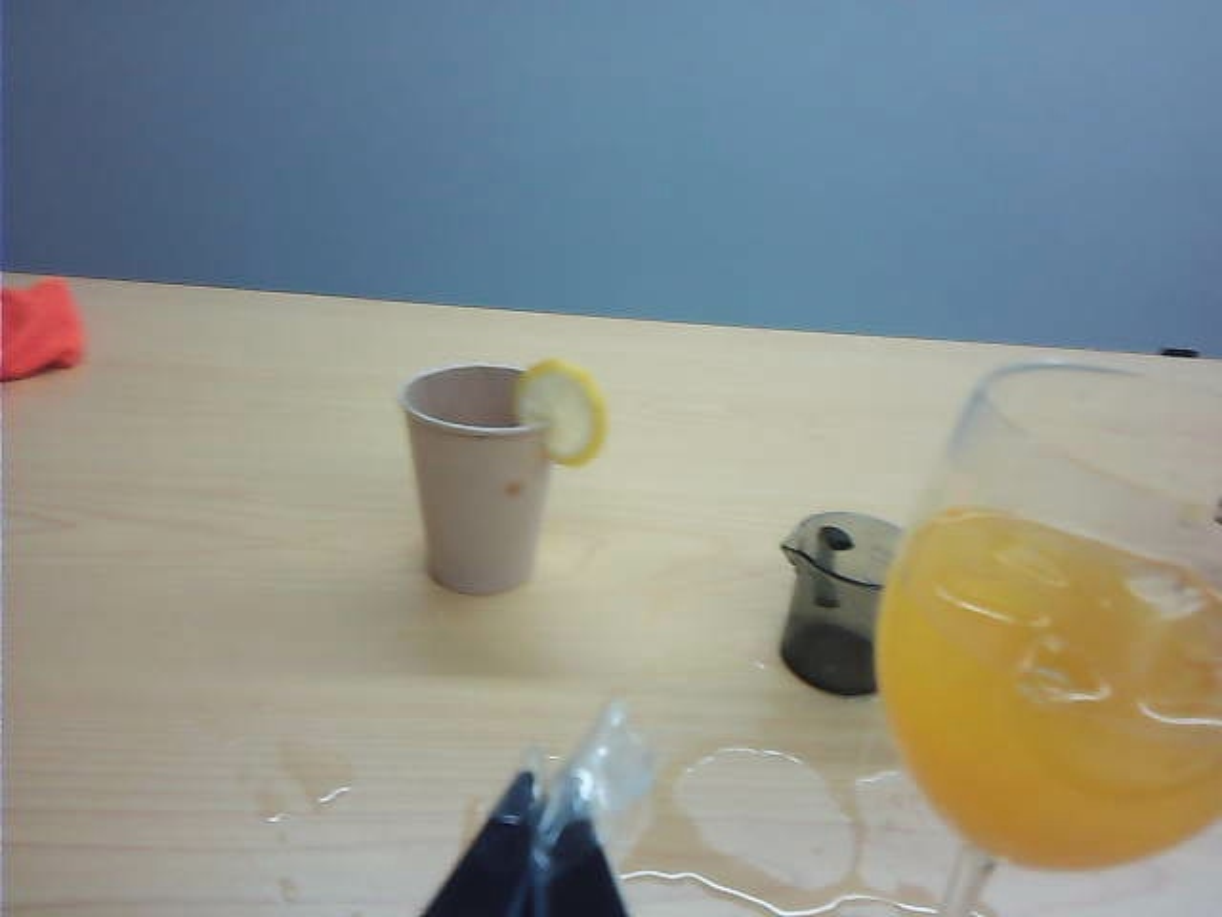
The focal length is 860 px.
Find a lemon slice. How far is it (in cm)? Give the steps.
Location: (558, 396)
Endpoints: (531, 367), (597, 450)
Size in the image = sqrt((597 - 531)**2 + (450 - 367)**2) = 106 px
Physical size ~ 4.7 cm
Distance from the camera = focal length * physical size / size in the image = 860 * 4.7 / 106 = 38.1 cm
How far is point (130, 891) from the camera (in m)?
0.269
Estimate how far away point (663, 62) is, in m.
0.696
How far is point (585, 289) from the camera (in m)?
0.780
